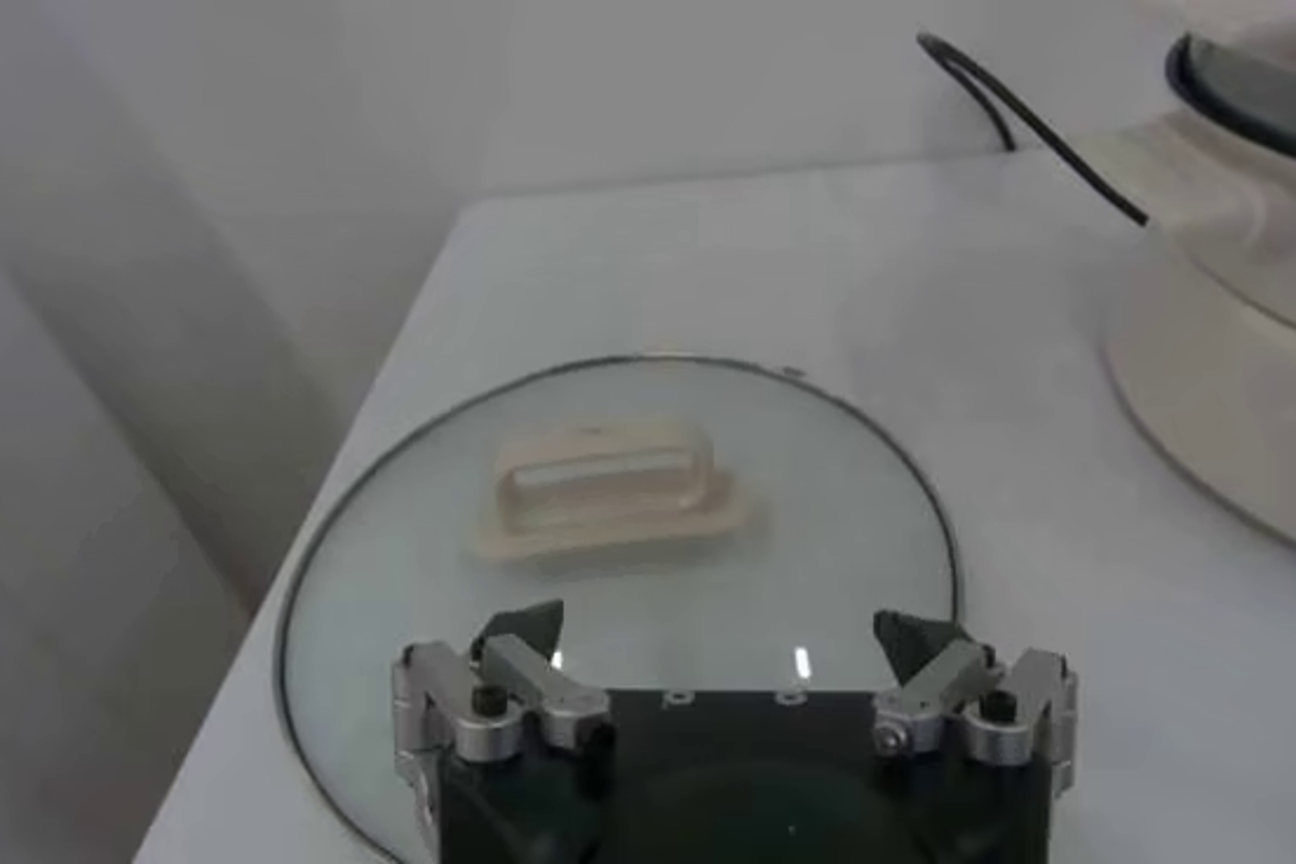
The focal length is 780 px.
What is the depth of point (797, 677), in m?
0.290
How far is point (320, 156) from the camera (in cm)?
61.4
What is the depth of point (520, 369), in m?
0.457
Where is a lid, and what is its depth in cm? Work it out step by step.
Location: (672, 494)
Edges: (278, 693), (906, 456)
Apparent span = sqrt((906 - 278)**2 + (693 - 456)**2) = 671 px
Actual span ~ 28.9 cm
Depth = focal length * actual span / apparent span = 780 * 28.9 / 671 = 33.6 cm
